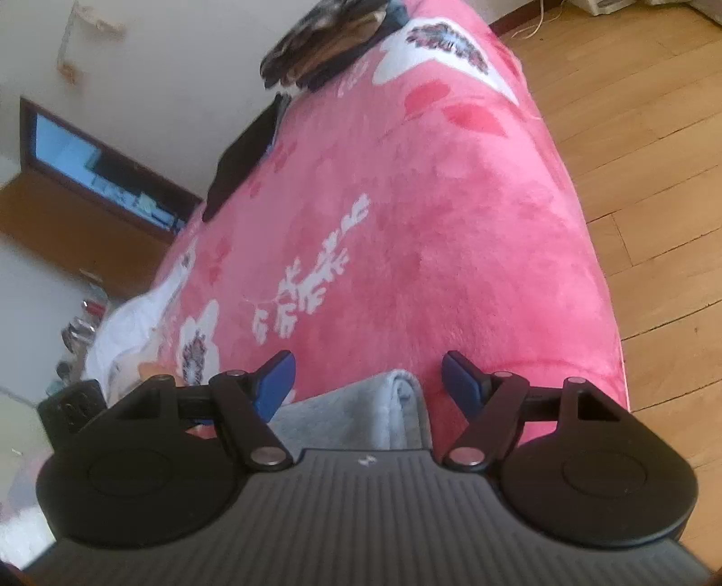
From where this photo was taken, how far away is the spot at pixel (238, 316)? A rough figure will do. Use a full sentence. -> The picture puts the spot at pixel (238, 316) at a depth of 38 cm.
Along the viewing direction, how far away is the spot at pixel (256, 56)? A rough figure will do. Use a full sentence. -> Along the camera's viewing axis, the spot at pixel (256, 56) is 121 cm out.
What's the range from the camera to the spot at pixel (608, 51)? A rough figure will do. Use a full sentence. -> The estimated depth of the spot at pixel (608, 51) from the camera is 64 cm.
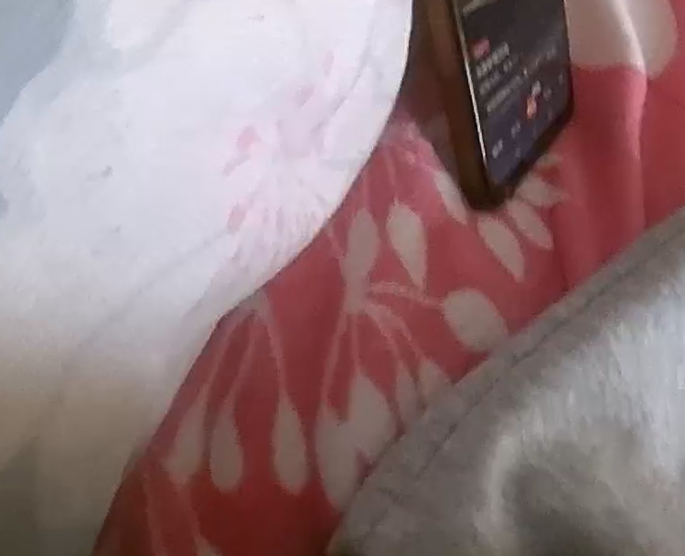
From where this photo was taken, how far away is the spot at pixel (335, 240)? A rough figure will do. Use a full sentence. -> The picture puts the spot at pixel (335, 240) at a depth of 18 cm.
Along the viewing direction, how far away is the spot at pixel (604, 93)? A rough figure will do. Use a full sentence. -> Along the camera's viewing axis, the spot at pixel (604, 93) is 23 cm out.
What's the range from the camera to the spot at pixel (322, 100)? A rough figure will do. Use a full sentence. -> The estimated depth of the spot at pixel (322, 100) from the camera is 12 cm.
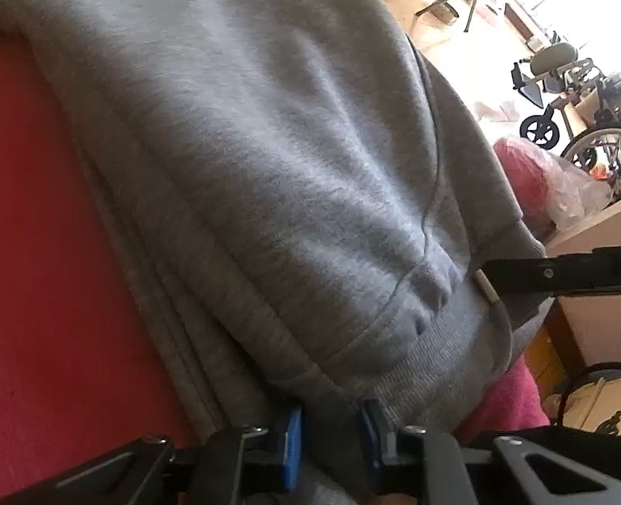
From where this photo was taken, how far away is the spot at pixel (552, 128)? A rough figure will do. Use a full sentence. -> The picture puts the spot at pixel (552, 128) at a depth of 148 cm.
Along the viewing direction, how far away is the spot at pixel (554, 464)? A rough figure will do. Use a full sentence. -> Along the camera's viewing axis, the spot at pixel (554, 464) is 7 cm out.
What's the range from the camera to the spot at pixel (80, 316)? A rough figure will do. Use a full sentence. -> The estimated depth of the spot at pixel (80, 316) from the camera is 14 cm.
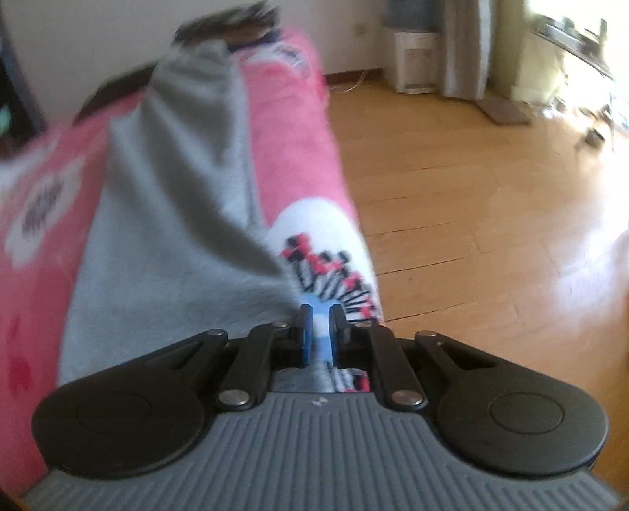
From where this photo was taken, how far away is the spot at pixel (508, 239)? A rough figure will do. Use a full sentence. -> The picture puts the spot at pixel (508, 239) at a depth of 76 cm.
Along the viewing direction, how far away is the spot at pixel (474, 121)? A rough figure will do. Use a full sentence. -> Along the camera's viewing axis, the spot at pixel (474, 121) is 115 cm out.
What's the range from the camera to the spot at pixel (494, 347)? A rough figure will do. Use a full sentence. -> The estimated depth of the spot at pixel (494, 347) from the camera is 59 cm.
